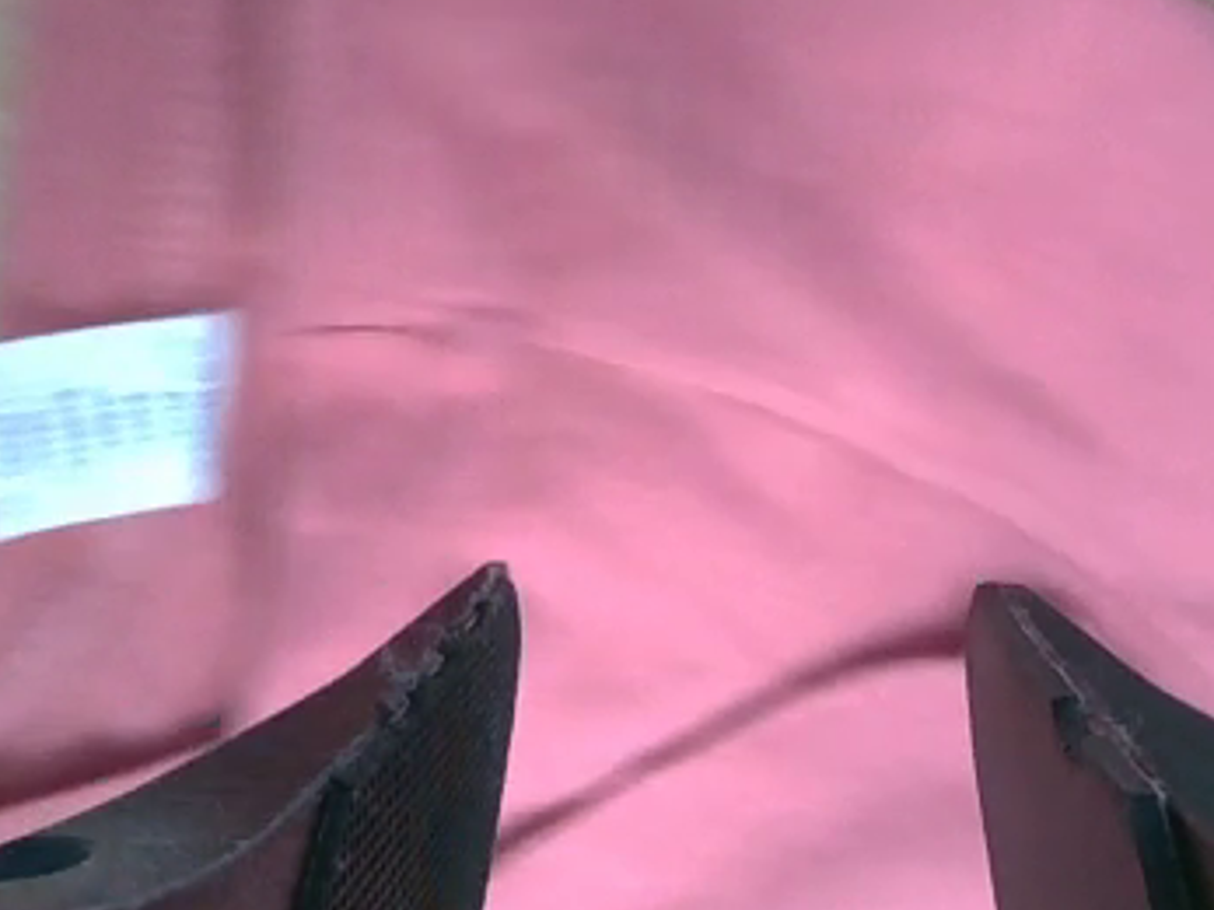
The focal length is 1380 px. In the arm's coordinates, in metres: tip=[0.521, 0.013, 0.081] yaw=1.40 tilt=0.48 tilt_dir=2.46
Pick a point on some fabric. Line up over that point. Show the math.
Fabric: pixel (785, 246)
Going straight down, the gripper lands at: (647, 356)
Gap right in the picture ≈ 0.022 m
Gap up in the picture ≈ 0.016 m
Picture right, in the arm's axes = (cos(yaw), sin(yaw)) = (cos(1.40), sin(1.40)) = (0.170, 0.985)
Picture up, in the arm's axes = (-sin(yaw), cos(yaw)) = (-0.985, 0.170)
Move = gap right * picture right + gap up * picture up = 0.022 * (0.170, 0.985) + 0.016 * (-0.985, 0.170) = (-0.012, 0.024) m
New position = tip + move = (0.521, 0.013) + (-0.012, 0.024) = (0.509, 0.037) m
Distance to move = sqrt((-0.012)^2 + 0.024^2) = 0.027 m
Lined up before moving (within 0.02 m)? 0.027 >= 0.02, so no
